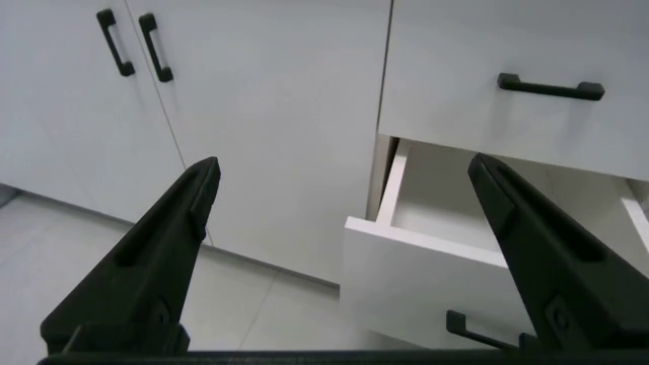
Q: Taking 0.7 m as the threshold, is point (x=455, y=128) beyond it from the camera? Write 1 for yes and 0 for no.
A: 0
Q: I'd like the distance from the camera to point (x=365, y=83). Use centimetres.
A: 44.1 cm from the camera.
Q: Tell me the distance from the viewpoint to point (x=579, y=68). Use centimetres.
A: Depth: 35.9 cm.
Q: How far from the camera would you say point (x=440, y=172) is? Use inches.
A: Maybe 26.4 in.
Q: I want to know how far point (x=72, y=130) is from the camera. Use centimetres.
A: It's roughly 70.1 cm from the lens.
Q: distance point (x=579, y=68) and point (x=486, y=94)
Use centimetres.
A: Roughly 9.4 cm in a straight line.
